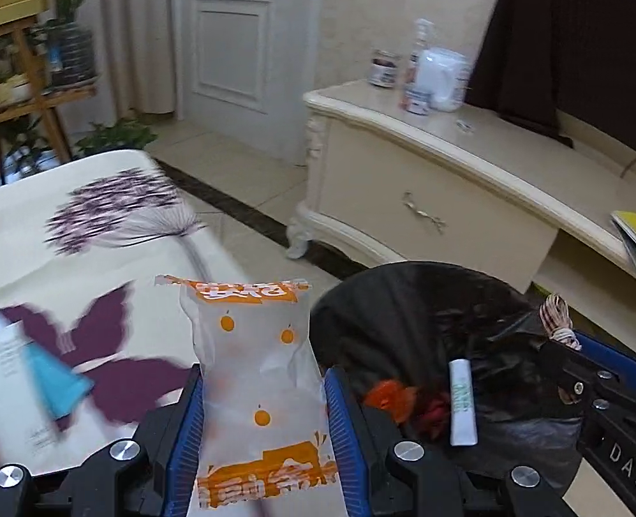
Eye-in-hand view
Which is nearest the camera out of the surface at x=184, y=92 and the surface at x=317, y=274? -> the surface at x=317, y=274
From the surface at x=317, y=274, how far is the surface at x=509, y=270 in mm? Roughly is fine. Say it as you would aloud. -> five hundred eighty-eight millimetres
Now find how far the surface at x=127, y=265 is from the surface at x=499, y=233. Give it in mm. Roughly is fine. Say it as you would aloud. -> seven hundred fifty millimetres
